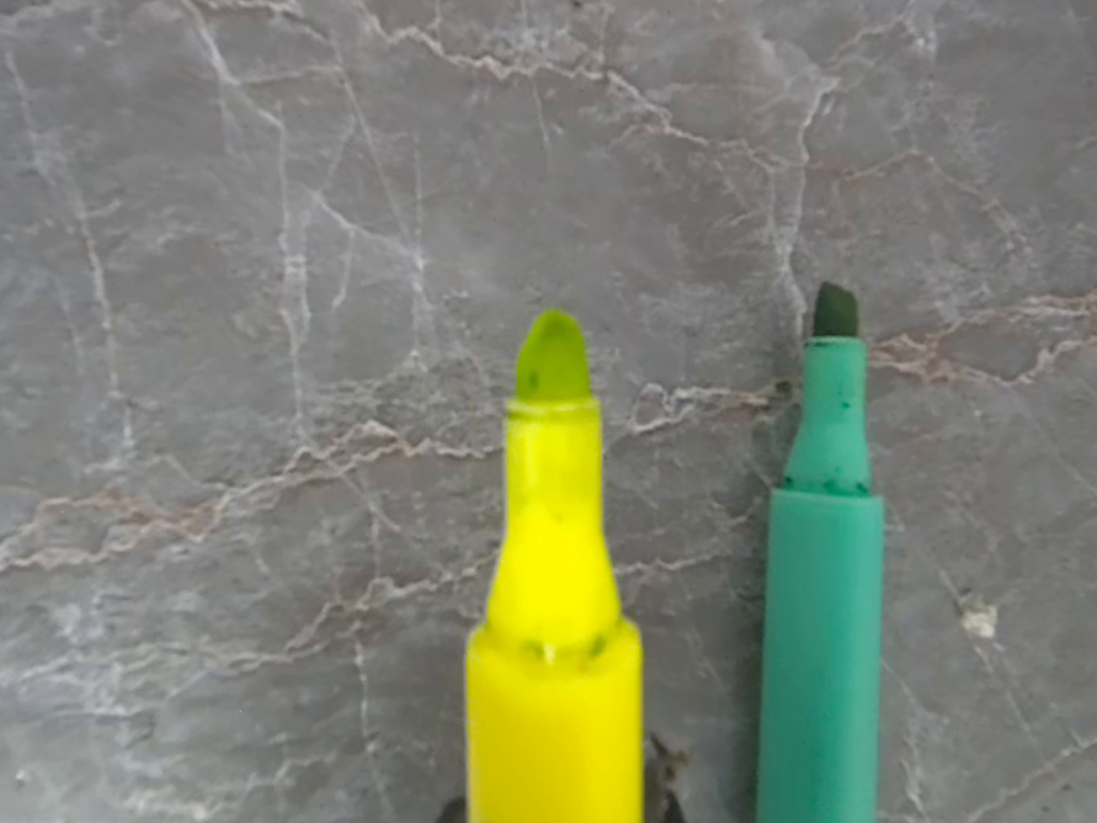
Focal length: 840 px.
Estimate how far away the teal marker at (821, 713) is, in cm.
10.1
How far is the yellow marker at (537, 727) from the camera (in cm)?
7.2
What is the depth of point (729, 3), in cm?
12.0
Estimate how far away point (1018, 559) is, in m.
0.124
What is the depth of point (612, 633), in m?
0.076
